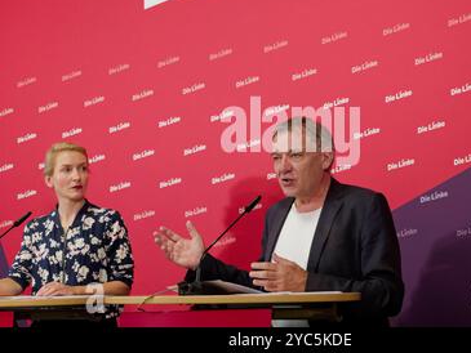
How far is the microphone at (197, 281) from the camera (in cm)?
315.3
